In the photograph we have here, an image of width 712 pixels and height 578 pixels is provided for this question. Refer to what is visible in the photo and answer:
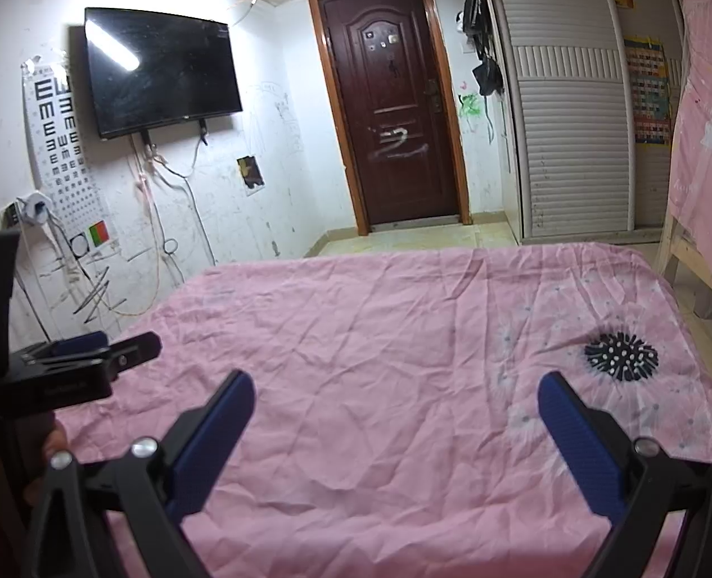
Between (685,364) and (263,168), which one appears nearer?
(685,364)

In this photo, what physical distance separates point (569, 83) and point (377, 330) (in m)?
1.931

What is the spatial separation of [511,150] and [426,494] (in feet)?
6.465

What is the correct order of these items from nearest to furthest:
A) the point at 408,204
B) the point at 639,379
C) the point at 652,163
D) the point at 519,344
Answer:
the point at 639,379 < the point at 519,344 < the point at 652,163 < the point at 408,204

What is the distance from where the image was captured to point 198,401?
0.773ft

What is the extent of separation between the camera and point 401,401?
0.198 m

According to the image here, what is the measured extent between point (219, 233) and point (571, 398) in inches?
67.28

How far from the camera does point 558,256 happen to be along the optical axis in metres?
0.281

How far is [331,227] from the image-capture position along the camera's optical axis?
2840 mm

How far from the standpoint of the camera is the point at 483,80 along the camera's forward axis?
1549 mm

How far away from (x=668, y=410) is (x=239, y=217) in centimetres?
187.7

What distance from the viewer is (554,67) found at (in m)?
1.341

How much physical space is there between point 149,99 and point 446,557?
153.5 centimetres

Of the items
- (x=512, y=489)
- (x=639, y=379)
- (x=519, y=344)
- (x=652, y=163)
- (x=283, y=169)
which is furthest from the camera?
(x=283, y=169)

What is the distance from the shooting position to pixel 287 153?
228.7 cm

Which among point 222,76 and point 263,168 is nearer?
point 222,76

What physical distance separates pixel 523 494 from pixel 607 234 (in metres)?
2.201

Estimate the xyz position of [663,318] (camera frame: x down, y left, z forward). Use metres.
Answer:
(0.024, -0.221, 0.177)

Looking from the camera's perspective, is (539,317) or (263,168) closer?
(539,317)

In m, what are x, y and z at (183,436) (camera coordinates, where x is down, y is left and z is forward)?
(0.038, 0.046, 0.076)

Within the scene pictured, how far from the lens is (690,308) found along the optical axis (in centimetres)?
102.0

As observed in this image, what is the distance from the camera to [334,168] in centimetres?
259.1

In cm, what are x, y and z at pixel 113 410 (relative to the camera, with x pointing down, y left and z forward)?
(10.7, 21.8, 23.8)
